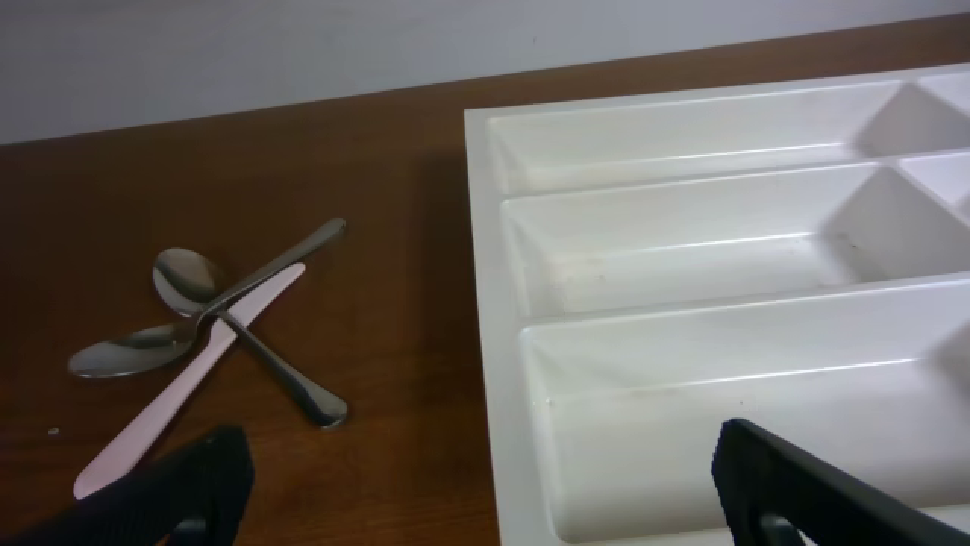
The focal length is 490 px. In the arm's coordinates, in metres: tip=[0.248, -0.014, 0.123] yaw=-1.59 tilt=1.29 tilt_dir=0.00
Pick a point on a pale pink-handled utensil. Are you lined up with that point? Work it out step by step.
Pale pink-handled utensil: pixel (123, 452)
Going straight down, the gripper lands: below the picture
Gap right in the picture ≈ -0.196 m
Gap up in the picture ≈ 0.074 m
Picture right, in the arm's axes = (cos(yaw), sin(yaw)) = (cos(-1.59), sin(-1.59)) = (-0.019, -1.000)
Picture up, in the arm's axes = (-sin(yaw), cos(yaw)) = (1.000, -0.019)
Move = gap right × picture right + gap up × picture up = -0.196 × (-0.019, -1.000) + 0.074 × (1.000, -0.019) = (0.078, 0.195) m
New position = tip + move = (0.248, -0.014) + (0.078, 0.195) = (0.326, 0.181) m
Length of the move = √(0.078² + 0.195²) = 0.210 m
Lined up (within 0.02 m)? 0.210 ≥ 0.02, so no
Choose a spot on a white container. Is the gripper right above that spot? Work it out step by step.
White container: pixel (722, 228)
Going straight down, the gripper lands: below the picture
Gap right in the picture ≈ 0.143 m
Gap up in the picture ≈ 0.206 m
Picture right, in the arm's axes = (cos(yaw), sin(yaw)) = (cos(-1.59), sin(-1.59)) = (-0.019, -1.000)
Picture up, in the arm's axes = (-sin(yaw), cos(yaw)) = (1.000, -0.019)
Move = gap right × picture right + gap up × picture up = 0.143 × (-0.019, -1.000) + 0.206 × (1.000, -0.019) = (0.203, -0.147) m
New position = tip + move = (0.248, -0.014) + (0.203, -0.147) = (0.451, -0.161) m
Length of the move = √(0.203² + (-0.147)²) = 0.251 m
Lined up (within 0.02 m)? 0.251 ≥ 0.02, so no
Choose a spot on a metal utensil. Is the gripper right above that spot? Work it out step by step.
Metal utensil: pixel (156, 346)
Going straight down, the gripper lands: below the picture
Gap right in the picture ≈ -0.203 m
Gap up in the picture ≈ 0.134 m
Picture right, in the arm's axes = (cos(yaw), sin(yaw)) = (cos(-1.59), sin(-1.59)) = (-0.019, -1.000)
Picture up, in the arm's axes = (-sin(yaw), cos(yaw)) = (1.000, -0.019)
Move = gap right × picture right + gap up × picture up = -0.203 × (-0.019, -1.000) + 0.134 × (1.000, -0.019) = (0.138, 0.200) m
New position = tip + move = (0.248, -0.014) + (0.138, 0.200) = (0.386, 0.186) m
Length of the move = √(0.138² + 0.200²) = 0.243 m
Lined up (within 0.02 m)? 0.243 ≥ 0.02, so no
